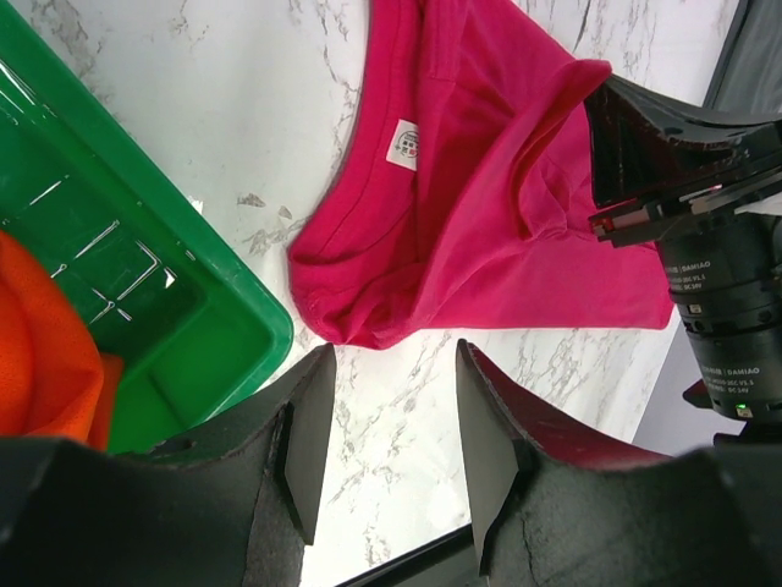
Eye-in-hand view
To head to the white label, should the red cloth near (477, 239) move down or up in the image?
Up

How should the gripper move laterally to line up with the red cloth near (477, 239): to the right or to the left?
Right

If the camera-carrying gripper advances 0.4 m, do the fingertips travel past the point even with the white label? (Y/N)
Y

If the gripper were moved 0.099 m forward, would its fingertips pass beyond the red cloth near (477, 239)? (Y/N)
N

